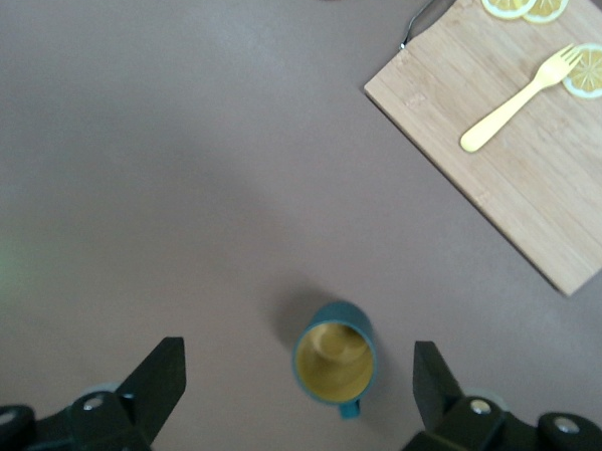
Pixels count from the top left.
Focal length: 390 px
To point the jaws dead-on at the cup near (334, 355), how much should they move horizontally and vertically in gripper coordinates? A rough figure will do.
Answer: It's 21mm right and 127mm down in the gripper's frame.
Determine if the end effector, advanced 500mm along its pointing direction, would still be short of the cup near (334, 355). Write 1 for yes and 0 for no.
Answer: 0
